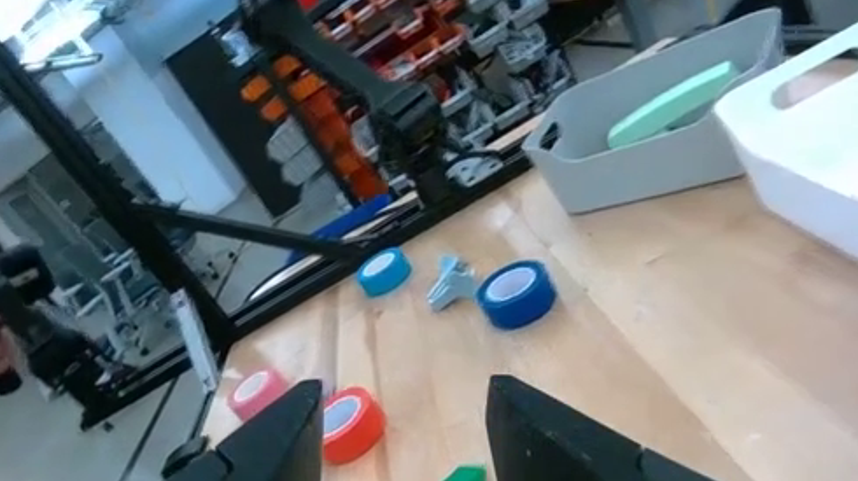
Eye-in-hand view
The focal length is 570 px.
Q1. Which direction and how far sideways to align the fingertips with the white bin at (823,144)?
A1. right by 31.8 centimetres

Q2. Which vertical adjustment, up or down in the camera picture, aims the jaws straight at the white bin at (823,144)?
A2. up

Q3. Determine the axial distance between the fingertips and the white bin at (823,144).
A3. roughly 30.9 centimetres

